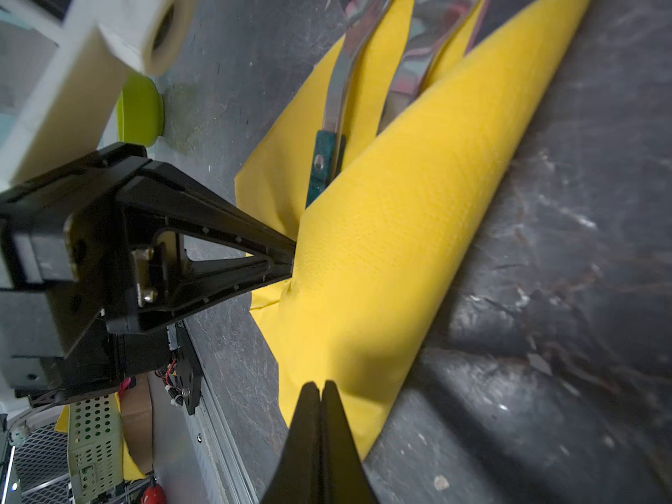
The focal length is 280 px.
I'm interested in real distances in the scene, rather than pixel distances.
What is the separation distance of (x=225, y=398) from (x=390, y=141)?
265 millimetres

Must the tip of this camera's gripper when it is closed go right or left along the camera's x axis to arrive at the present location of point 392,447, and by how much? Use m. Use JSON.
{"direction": "right", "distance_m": 0.028}

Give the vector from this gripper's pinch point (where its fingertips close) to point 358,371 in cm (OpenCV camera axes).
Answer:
(1.4, -0.8, 0.6)

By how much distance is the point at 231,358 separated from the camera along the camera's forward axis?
0.24 meters

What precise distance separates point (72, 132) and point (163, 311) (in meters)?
0.08

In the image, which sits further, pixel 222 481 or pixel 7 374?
pixel 222 481

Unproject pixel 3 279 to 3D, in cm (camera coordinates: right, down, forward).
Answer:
(-9.5, 0.7, 7.6)

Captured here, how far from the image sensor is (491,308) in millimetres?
83

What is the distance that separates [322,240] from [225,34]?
201 mm

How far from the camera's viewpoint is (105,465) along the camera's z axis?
0.57m

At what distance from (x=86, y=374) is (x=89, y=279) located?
277mm

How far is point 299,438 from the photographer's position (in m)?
0.07

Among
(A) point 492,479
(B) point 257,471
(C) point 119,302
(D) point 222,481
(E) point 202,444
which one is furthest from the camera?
(E) point 202,444

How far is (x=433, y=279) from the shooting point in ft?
0.28

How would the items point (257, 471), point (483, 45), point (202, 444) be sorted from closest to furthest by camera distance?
point (483, 45)
point (257, 471)
point (202, 444)

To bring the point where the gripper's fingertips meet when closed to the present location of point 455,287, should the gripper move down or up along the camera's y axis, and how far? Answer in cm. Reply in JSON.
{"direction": "up", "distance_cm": 3.7}

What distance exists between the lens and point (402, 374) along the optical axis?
10.0 cm

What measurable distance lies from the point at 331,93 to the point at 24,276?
0.12 meters

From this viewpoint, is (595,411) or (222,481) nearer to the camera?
(595,411)

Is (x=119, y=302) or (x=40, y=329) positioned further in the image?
(x=119, y=302)

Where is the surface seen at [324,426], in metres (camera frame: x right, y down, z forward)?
(-0.003, 0.042, 0.075)

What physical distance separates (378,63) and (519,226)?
70 millimetres

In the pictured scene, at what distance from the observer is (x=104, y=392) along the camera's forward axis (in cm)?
30.8

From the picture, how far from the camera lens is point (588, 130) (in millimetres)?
65

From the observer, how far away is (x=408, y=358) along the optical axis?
9.7 cm

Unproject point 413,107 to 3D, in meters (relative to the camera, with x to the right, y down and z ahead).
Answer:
(0.021, -0.037, 0.077)

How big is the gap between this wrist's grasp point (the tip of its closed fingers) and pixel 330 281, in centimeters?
3.8
